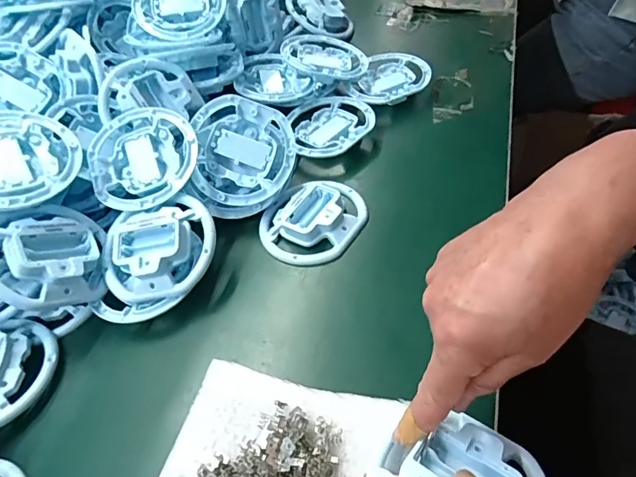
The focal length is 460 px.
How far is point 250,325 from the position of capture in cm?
38.6

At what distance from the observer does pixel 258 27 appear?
0.60 meters

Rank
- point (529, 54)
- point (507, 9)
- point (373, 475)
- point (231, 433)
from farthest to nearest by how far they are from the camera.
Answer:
point (529, 54), point (507, 9), point (231, 433), point (373, 475)

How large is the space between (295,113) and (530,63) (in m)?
0.58

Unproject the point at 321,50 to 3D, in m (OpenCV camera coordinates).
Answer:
(0.006, -0.244, 0.595)

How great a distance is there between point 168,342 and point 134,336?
0.107 ft

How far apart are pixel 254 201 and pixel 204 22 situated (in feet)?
0.86

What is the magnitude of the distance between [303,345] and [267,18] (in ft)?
1.47

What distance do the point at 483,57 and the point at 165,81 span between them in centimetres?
39.7

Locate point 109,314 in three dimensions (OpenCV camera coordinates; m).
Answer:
(-0.178, 0.065, 0.401)

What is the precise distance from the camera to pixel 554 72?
877 mm

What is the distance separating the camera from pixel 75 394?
0.39 m

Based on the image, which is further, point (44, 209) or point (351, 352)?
point (44, 209)

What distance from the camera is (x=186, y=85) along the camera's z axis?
49.6cm

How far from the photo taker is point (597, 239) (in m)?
0.21

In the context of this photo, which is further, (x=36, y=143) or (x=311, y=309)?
(x=36, y=143)

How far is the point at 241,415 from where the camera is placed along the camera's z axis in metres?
0.33

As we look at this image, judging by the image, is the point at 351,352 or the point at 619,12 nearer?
the point at 351,352

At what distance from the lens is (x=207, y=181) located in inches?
17.91

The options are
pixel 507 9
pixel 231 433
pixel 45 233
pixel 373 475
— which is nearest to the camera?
pixel 373 475

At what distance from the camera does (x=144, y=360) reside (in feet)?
1.32

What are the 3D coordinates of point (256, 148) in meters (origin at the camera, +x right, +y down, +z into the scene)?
(-0.060, -0.089, 0.456)

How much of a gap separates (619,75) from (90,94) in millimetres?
845
